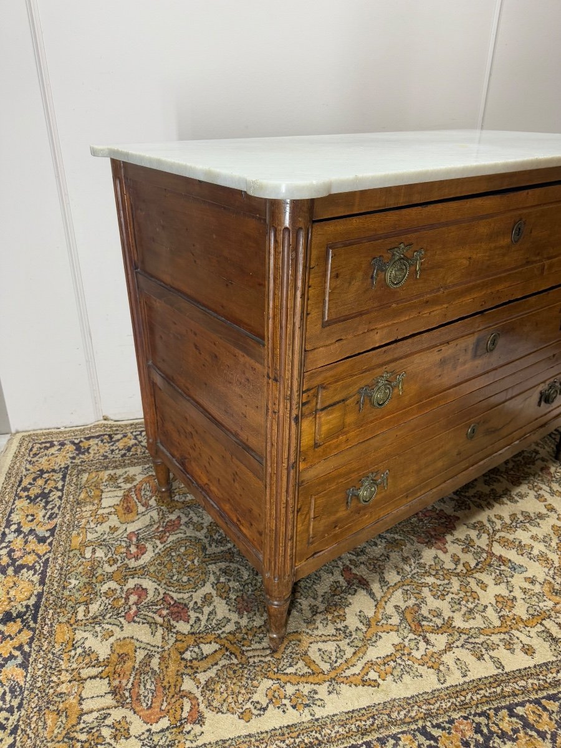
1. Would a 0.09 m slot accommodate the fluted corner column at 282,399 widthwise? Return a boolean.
True
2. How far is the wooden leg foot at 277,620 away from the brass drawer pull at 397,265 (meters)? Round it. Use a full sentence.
The 3D distance between the wooden leg foot at 277,620 and the brass drawer pull at 397,265 comes to 0.7 m.
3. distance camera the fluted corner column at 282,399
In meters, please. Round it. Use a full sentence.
The camera depth at the fluted corner column at 282,399 is 1.3 m.
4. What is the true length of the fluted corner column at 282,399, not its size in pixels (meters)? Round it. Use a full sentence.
In real life, the fluted corner column at 282,399 is about 0.7 m long.
